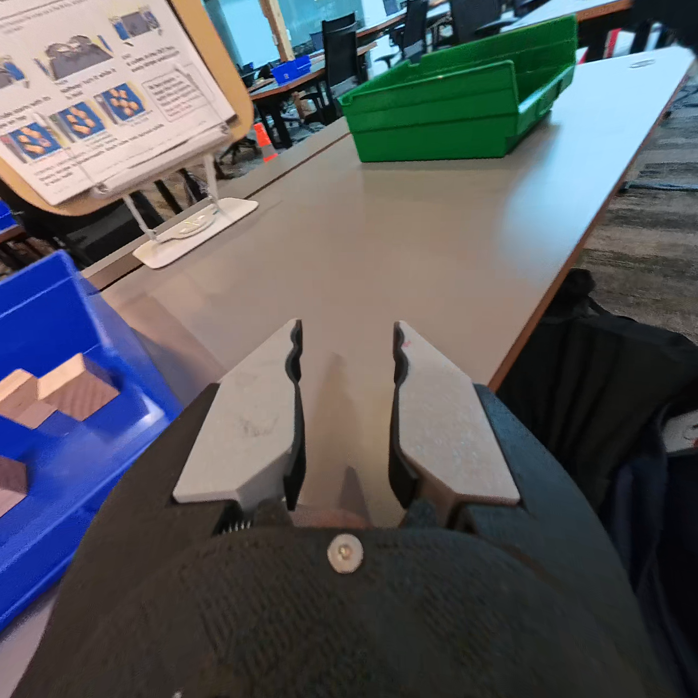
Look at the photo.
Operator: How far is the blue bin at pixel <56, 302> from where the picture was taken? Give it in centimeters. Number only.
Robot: 32.7
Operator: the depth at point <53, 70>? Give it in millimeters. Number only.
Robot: 343
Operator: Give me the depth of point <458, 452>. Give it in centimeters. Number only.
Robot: 7.2
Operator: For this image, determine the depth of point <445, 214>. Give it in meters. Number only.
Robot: 0.349
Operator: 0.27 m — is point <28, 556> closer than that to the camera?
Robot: Yes
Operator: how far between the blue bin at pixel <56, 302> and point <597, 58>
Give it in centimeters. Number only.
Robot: 213.0
